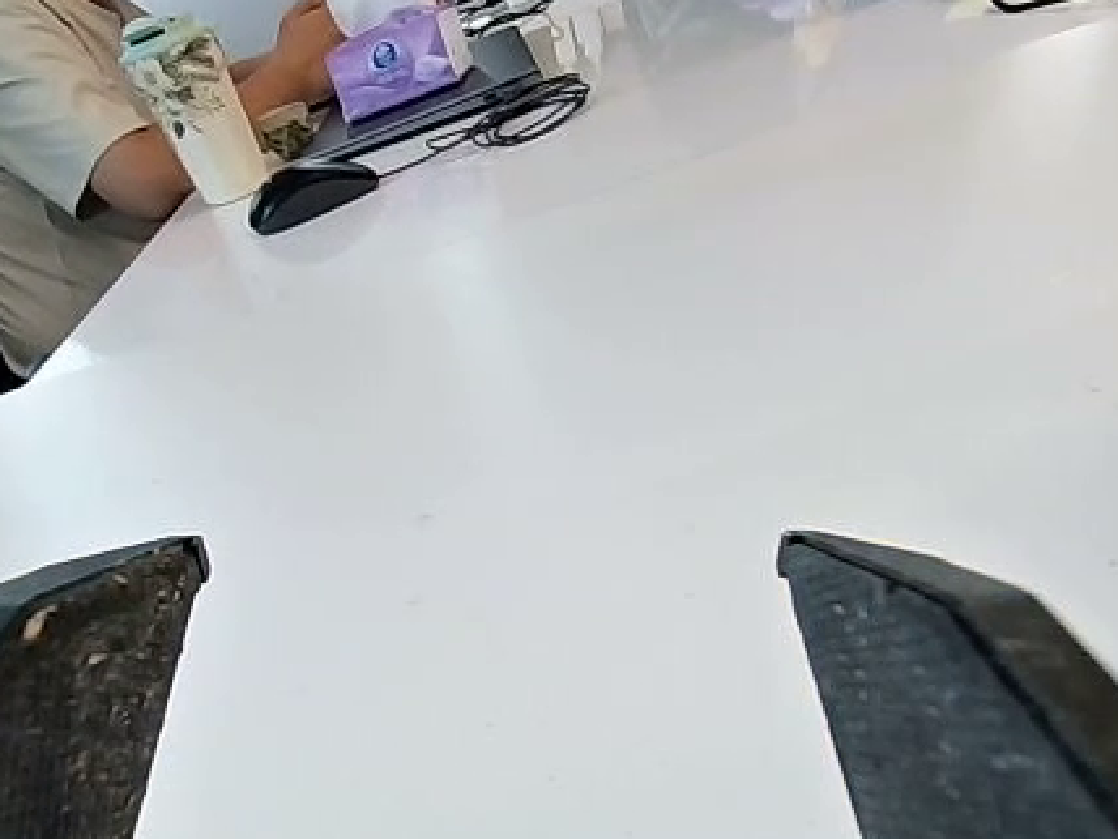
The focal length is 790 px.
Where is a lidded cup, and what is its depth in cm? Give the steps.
Location: (189, 103)
Endpoints: (159, 125), (234, 88)
Apparent span = √((234 − 159)² + (125 − 88)²) = 84 px
Real span ≈ 7.4 cm
Distance = focal length × real span ÷ apparent span = 790 × 7.4 ÷ 84 = 69.6 cm
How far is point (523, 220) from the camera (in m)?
0.458
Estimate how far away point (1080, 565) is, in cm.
17.1
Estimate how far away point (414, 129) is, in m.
0.702
